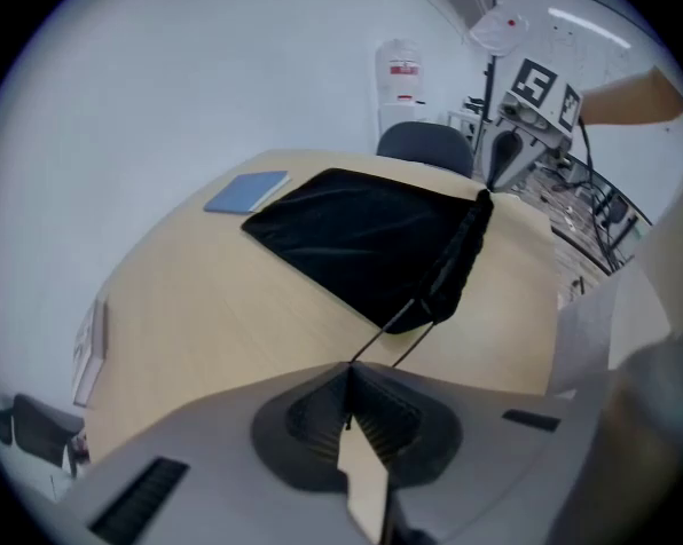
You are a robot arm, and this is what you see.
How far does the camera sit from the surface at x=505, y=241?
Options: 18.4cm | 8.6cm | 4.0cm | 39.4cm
18.4cm

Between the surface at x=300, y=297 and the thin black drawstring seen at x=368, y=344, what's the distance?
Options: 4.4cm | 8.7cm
8.7cm

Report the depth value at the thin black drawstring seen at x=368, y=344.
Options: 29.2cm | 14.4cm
14.4cm

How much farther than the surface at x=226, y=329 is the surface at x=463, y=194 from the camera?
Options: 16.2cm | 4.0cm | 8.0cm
8.0cm

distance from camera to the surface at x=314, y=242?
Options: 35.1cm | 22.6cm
22.6cm

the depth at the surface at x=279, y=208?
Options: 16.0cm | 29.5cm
29.5cm

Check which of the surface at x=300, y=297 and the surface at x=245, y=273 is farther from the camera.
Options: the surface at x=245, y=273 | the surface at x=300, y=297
the surface at x=245, y=273

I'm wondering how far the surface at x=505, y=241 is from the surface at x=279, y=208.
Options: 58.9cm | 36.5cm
36.5cm

